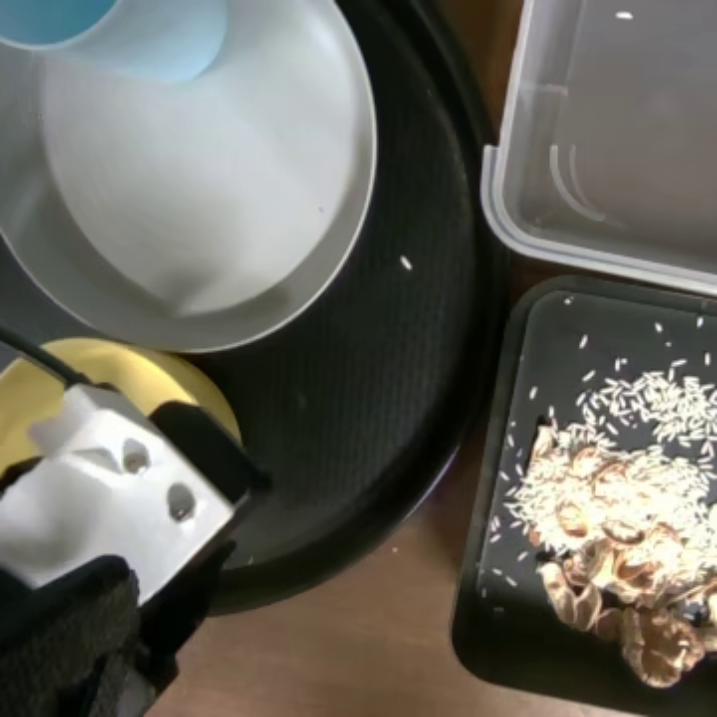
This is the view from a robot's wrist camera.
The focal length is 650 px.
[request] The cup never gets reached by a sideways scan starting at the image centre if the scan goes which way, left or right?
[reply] right
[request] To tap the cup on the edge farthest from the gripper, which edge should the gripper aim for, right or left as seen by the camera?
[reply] left
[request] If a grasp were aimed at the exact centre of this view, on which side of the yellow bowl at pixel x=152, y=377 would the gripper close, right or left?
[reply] right
